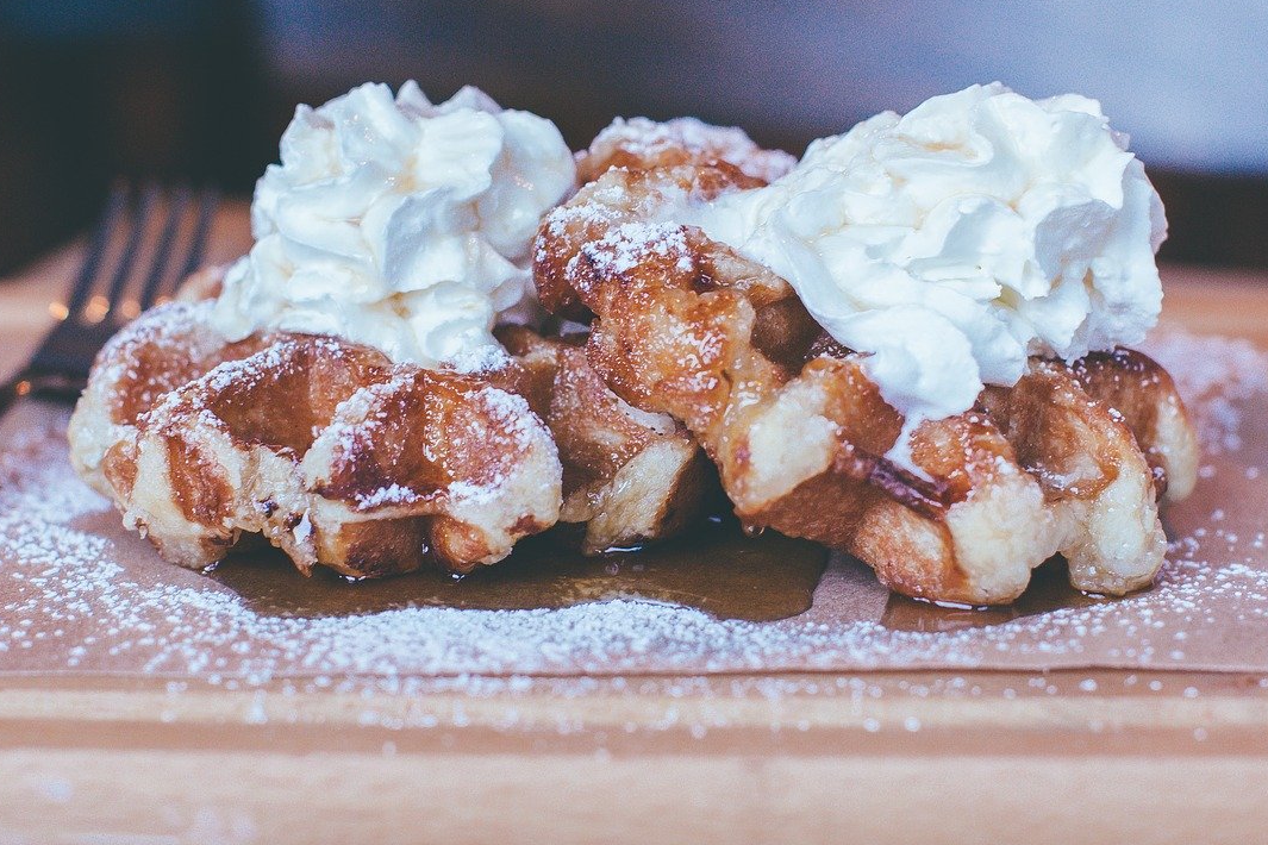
The white cream swirl @ (963, 239) has a depth from the camera of 16.7 inches.
The estimated depth of the waffle @ (831, 408) from the camera is 16.4 inches.
In camera coordinates, the point at (895, 500) has a depth of 16.4 inches.
The distance from the camera to the point at (4, 724) is 15.2 inches.
Looking through the camera, the point at (743, 595) is about 16.6 inches away.
Looking through the camera, the point at (424, 436) is about 16.8 inches away.
The waffle @ (831, 408) and the white cream swirl @ (963, 239) are 1.3 inches apart.
